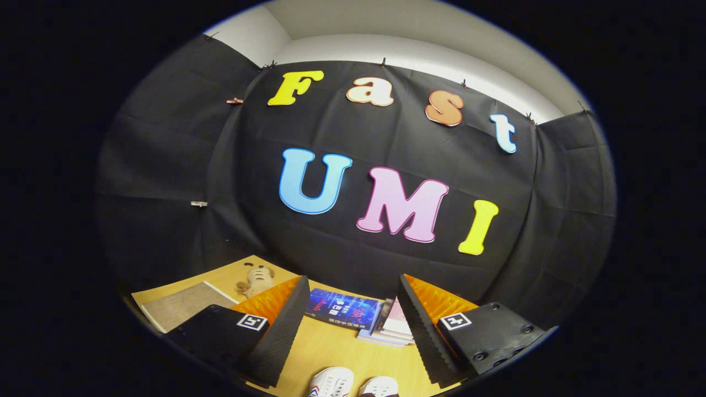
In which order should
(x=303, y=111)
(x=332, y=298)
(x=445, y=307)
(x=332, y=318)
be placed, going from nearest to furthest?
(x=445, y=307), (x=332, y=318), (x=332, y=298), (x=303, y=111)

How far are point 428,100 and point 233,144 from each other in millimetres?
1254

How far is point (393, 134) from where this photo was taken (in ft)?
2.631

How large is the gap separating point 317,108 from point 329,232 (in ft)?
2.489

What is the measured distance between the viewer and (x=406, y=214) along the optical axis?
79.1 centimetres

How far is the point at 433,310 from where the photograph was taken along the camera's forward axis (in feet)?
0.262

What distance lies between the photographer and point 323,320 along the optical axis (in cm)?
47.2

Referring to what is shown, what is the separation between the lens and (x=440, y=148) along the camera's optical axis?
0.780m

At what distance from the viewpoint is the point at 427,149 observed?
2.584ft

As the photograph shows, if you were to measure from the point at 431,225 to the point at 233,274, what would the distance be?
0.943m

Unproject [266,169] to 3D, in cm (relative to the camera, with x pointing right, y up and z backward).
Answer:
(-51.0, 23.3, -89.5)

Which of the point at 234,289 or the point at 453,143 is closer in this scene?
the point at 234,289

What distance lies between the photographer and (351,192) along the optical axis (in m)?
0.824

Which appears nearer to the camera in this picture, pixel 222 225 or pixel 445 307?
pixel 445 307

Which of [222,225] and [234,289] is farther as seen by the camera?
[222,225]

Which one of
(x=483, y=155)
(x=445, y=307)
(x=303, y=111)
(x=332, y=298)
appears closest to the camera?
(x=445, y=307)

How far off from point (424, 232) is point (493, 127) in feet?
2.700

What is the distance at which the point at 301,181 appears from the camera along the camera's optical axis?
0.861 m

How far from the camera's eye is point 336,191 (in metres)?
0.834

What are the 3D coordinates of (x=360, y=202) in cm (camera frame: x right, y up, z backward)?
(1.1, 1.5, -81.7)

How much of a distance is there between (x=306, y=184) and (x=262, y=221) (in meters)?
0.361

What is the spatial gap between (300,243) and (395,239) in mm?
469

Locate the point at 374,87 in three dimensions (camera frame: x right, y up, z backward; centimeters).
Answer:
(9.5, 76.9, -81.4)
